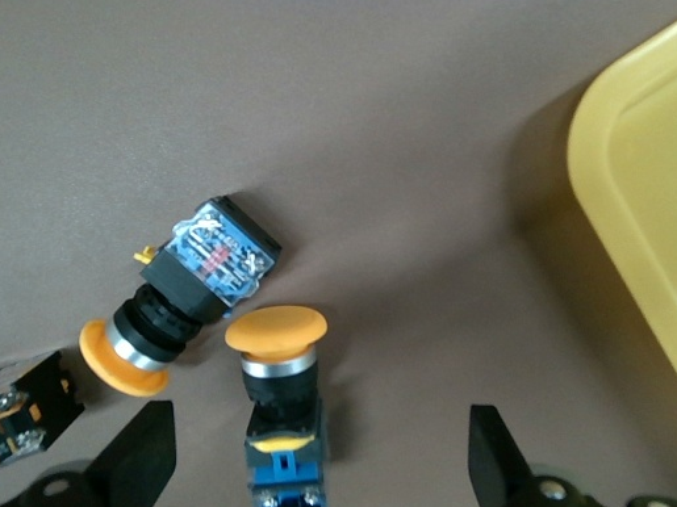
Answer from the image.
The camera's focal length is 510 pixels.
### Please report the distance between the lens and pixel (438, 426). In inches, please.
Somewhere near 9.1 inches.

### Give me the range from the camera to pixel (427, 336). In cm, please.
22.2 centimeters.

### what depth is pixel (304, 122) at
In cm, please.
Approximately 20.4 centimeters.

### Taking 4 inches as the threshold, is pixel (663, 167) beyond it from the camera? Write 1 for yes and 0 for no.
1

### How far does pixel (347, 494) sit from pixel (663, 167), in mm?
Just about 200 millimeters.

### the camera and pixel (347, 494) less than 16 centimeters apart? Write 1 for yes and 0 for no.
0

